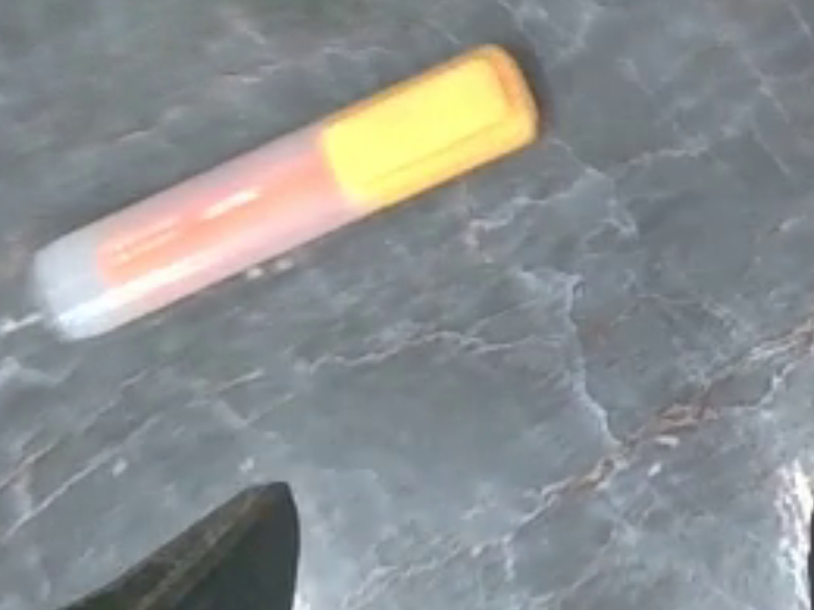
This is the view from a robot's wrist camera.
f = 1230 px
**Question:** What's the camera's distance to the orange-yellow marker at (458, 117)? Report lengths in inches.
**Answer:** approx. 10.2 inches

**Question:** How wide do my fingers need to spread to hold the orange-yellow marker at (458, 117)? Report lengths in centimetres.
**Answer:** approx. 2.2 centimetres

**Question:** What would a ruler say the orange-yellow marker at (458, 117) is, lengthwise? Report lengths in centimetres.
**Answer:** approx. 12.1 centimetres

